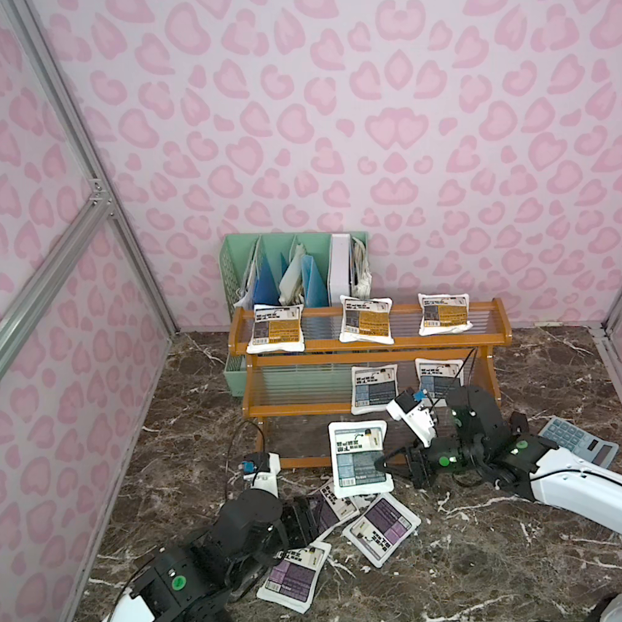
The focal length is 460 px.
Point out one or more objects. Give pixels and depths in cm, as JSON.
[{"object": "green desktop file organizer", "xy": [310, 270], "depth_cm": 99.1}]
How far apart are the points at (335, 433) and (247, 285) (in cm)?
39.0
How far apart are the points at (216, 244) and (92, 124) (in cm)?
31.2
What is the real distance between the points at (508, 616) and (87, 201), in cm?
111.4
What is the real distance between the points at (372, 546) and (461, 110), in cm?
84.2
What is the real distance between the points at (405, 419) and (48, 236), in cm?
70.7
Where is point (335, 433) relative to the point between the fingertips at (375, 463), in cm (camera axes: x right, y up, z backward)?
-6.9, 5.0, -1.0
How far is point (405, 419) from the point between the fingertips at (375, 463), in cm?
10.5
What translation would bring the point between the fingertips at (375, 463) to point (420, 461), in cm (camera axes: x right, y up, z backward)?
6.6, 2.0, 8.1
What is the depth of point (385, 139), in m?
0.913
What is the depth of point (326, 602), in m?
0.809
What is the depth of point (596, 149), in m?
0.920
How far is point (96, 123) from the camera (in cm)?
86.8
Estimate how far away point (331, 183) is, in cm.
97.7
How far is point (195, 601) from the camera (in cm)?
50.0
